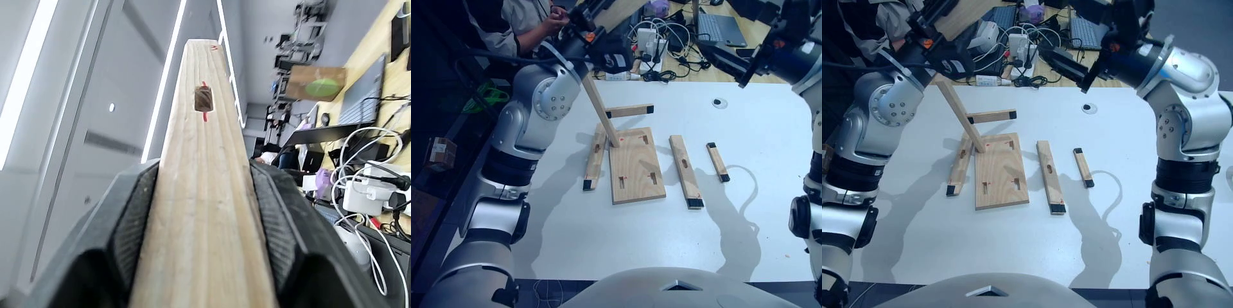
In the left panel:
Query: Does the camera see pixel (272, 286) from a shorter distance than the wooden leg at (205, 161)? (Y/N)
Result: Y
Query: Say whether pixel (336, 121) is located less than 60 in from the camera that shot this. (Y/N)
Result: Y
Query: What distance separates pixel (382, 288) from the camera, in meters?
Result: It's roughly 0.423 m from the lens.
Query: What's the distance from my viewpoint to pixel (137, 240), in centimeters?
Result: About 6.4 cm.
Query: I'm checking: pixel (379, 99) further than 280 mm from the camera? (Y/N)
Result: Y
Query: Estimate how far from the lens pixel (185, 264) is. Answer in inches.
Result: About 2.4 in.
